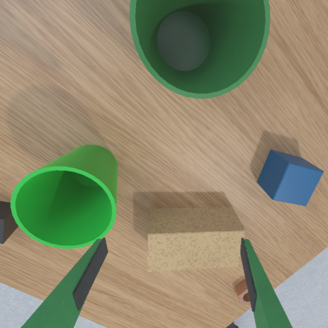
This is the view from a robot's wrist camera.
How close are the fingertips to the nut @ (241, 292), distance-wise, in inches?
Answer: Close to 11.0 in.
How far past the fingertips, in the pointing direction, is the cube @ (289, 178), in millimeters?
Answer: 128 mm from the fingertips.
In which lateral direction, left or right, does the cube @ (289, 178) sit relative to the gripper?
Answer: Right, as far as I can tell.
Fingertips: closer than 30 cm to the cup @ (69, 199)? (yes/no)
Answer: yes
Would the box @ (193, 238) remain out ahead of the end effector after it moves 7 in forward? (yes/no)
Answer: no
